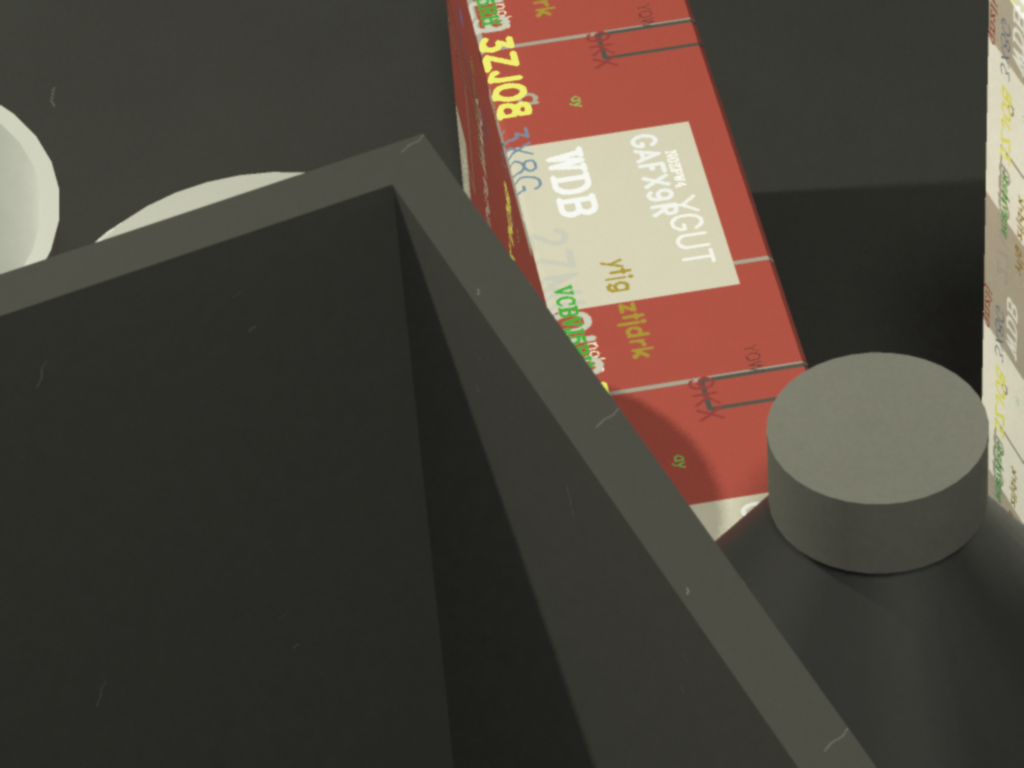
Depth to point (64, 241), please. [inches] Roughly 32.5 in.
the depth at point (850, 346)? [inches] Roughly 31.0 in.
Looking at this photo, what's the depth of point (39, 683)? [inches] Roughly 20.1 in.
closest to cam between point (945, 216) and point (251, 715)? Point (251, 715).
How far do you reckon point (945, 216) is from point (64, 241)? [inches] Roughly 6.7 in.
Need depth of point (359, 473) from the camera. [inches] Roughly 20.2 in.
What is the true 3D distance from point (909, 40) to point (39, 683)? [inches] Roughly 15.1 in.
